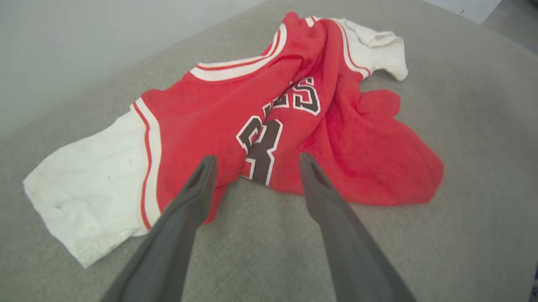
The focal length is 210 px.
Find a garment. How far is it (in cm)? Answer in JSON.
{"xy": [257, 109], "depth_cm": 17.2}
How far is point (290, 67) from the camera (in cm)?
20.4
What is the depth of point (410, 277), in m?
0.148
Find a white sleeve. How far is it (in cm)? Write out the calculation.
Position in the image: (83, 186)
Endpoints: (45, 223), (147, 165)
Size in the image = √((147 − 45)² + (223 − 165)²) = 117 px
True size ≈ 9.7 cm
Distance from the camera = focal length × true size / size in the image = 210 × 9.7 / 117 = 17.4 cm
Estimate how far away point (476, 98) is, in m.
0.247
